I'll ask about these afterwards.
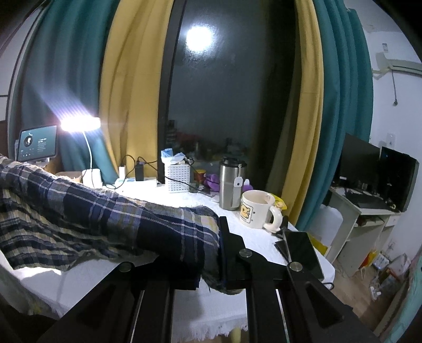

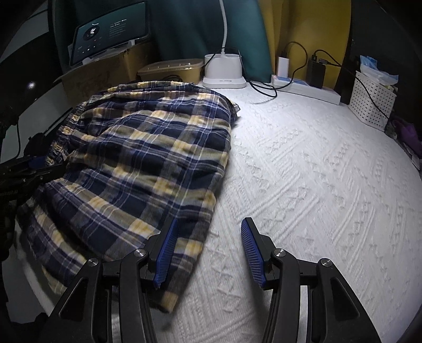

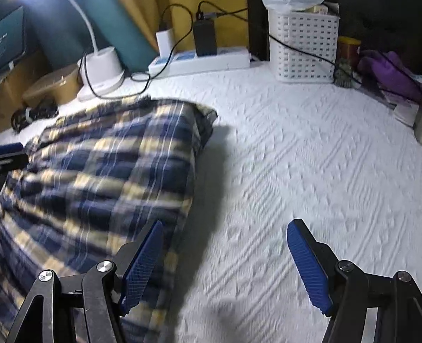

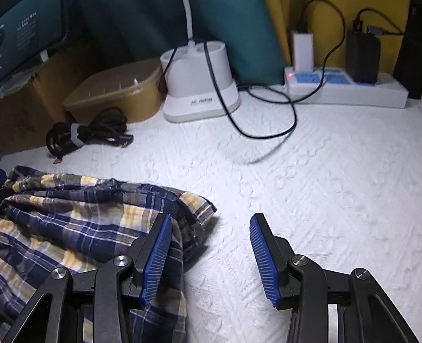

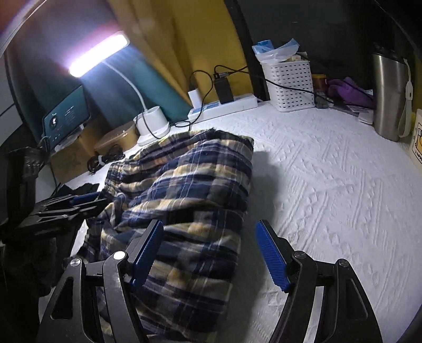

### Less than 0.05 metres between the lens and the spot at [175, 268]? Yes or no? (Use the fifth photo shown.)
no

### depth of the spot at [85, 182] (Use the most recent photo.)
0.404 metres from the camera.

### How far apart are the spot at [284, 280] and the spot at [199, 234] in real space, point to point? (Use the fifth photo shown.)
roughly 0.079 metres

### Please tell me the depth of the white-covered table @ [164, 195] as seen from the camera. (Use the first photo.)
Roughly 0.613 metres.

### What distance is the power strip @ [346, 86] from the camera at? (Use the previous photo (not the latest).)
About 0.223 metres.

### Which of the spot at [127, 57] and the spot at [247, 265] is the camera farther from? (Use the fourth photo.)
The spot at [127, 57], I'd say.

